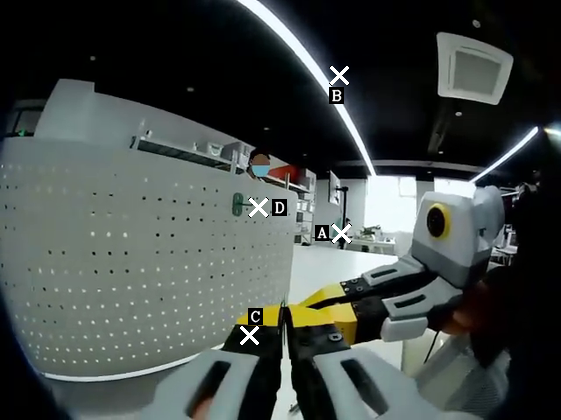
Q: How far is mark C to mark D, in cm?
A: 33.7
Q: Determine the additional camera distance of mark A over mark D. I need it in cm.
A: 177.0
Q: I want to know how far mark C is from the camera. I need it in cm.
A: 7.2
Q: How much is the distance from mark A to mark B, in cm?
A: 214.7
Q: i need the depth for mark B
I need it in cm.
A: 188.8
